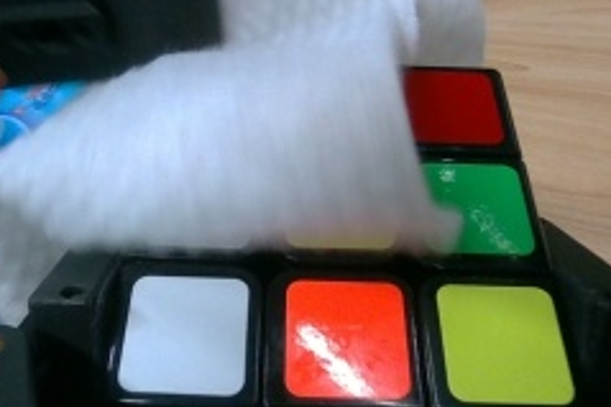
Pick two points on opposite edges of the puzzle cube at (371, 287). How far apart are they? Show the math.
True size ≈ 6.3 cm
Endpoints: (106, 361), (542, 241)
Size in pixels = √((542 − 106)² + (361 − 241)²) = 452 px
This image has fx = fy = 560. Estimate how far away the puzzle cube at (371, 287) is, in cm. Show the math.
Distance from the camera = focal length × true size / size in pixels = 560 × 6.3 / 452 = 7.8 cm
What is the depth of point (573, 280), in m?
0.074
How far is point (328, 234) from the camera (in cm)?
7.9
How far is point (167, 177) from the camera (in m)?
0.082
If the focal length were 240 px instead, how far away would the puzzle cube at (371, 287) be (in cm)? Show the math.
Distance from the camera = focal length × true size / size in pixels = 240 × 6.3 / 452 = 3.3 cm
